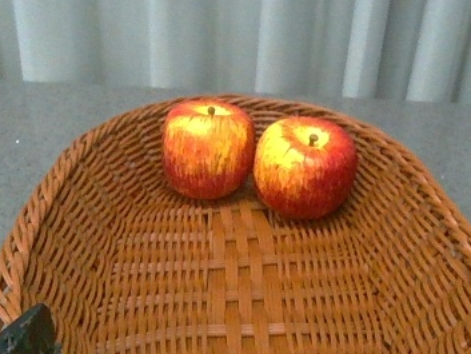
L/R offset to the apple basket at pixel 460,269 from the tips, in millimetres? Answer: right 110 millimetres
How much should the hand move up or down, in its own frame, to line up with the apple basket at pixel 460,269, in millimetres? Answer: down 91 millimetres
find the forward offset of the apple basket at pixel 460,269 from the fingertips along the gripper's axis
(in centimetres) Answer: 13 centimetres
